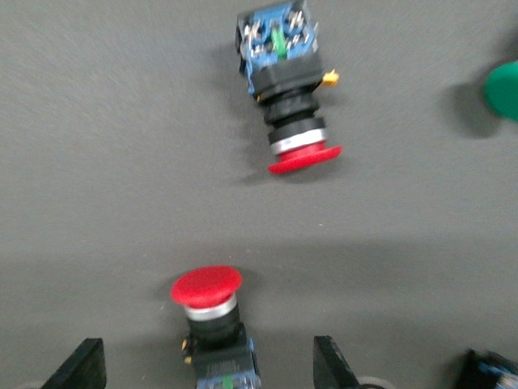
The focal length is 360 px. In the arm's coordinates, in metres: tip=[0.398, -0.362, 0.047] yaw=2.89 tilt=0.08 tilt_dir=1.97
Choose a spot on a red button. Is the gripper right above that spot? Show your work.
Red button: at (212, 324)
Going straight down, the gripper lands at: (210, 334)
Error right in the image: about 0.000 m
Error up in the image: about 0.006 m
Image right, in the arm's axes = (cos(yaw), sin(yaw)) = (cos(2.89), sin(2.89)) = (-0.969, 0.249)
Image up, in the arm's axes = (-sin(yaw), cos(yaw)) = (-0.249, -0.969)
Move = error right * image right + error up * image up = 0.000 * (-0.969, 0.249) + 0.006 * (-0.249, -0.969) = (-0.001, -0.006) m
New position = tip + move = (0.398, -0.362) + (-0.001, -0.006) = (0.397, -0.368) m
Distance to move = sqrt((-0.001)^2 + (-0.006)^2) = 0.006 m
Lined up (within 0.02 m)? 0.006 < 0.02, so yes
